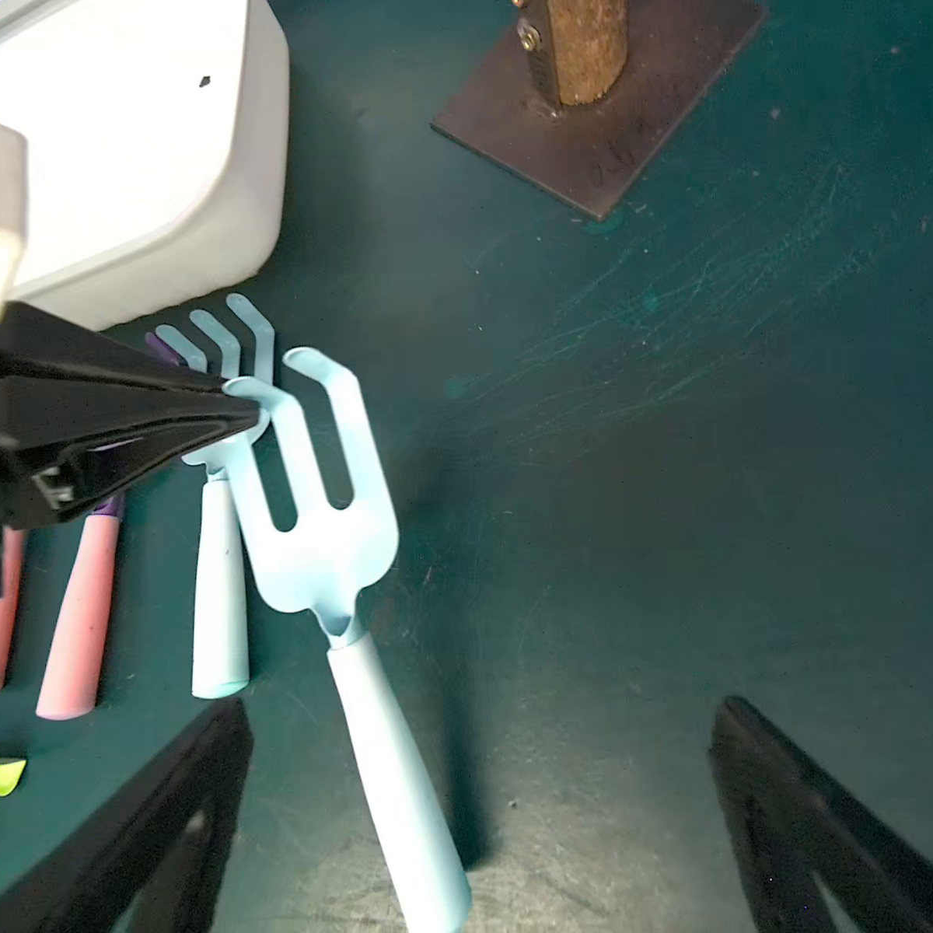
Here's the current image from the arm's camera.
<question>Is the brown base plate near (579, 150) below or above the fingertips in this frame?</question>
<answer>above</answer>
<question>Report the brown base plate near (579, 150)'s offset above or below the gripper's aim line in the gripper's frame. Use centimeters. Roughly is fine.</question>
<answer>up 10 centimeters</answer>
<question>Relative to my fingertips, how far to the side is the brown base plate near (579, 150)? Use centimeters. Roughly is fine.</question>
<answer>right 6 centimeters</answer>
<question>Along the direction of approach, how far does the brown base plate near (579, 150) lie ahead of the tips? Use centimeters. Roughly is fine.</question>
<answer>28 centimeters</answer>
